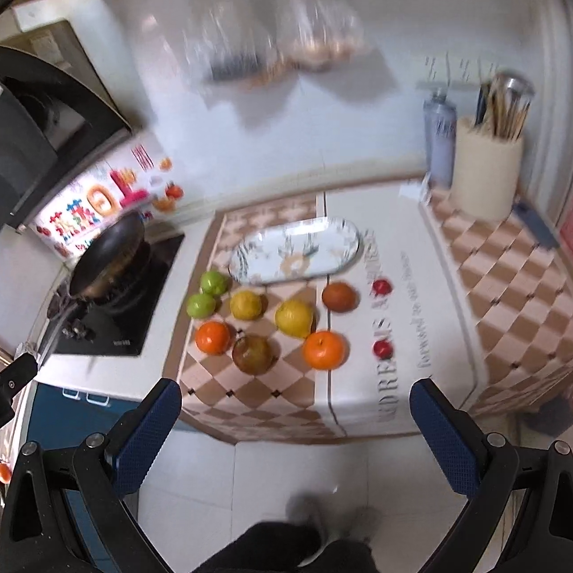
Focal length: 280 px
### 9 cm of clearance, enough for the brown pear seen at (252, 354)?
Yes

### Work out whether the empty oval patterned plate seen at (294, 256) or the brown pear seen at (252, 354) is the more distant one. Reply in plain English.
Checking the empty oval patterned plate seen at (294, 256) against the brown pear seen at (252, 354), the farther from the camera turns out to be the empty oval patterned plate.

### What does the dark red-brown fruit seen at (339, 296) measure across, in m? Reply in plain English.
The dark red-brown fruit seen at (339, 296) measures 0.062 m across.

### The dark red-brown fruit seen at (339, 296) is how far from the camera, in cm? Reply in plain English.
The dark red-brown fruit seen at (339, 296) has a depth from the camera of 43.7 cm.

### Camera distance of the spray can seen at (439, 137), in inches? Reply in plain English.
The depth of the spray can seen at (439, 137) is 18.6 in.

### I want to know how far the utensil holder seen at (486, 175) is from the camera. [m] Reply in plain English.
The utensil holder seen at (486, 175) appears at a camera distance of 0.396 m.

